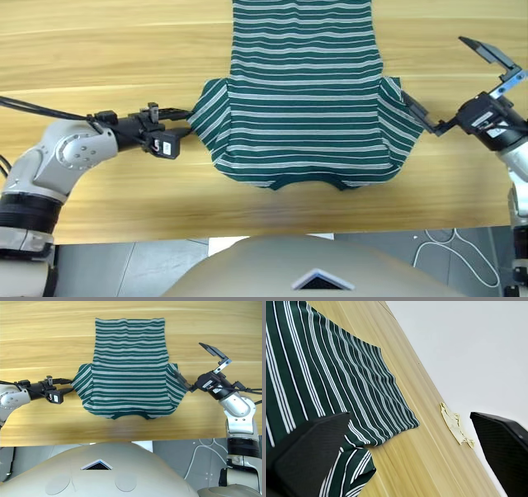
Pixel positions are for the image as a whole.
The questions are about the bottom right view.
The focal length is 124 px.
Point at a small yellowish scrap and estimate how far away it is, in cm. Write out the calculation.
Position in the image: (454, 426)
Edge pixels: (442, 402), (465, 442)
Span in pixels = √((465 − 442)² + (442 − 402)²) = 46 px
True span ≈ 23.2 cm
Depth = focal length × true span / span in pixels = 124 × 23.2 / 46 = 62.5 cm
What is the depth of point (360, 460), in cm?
15.9
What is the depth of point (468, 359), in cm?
66.1
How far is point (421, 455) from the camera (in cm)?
30.1
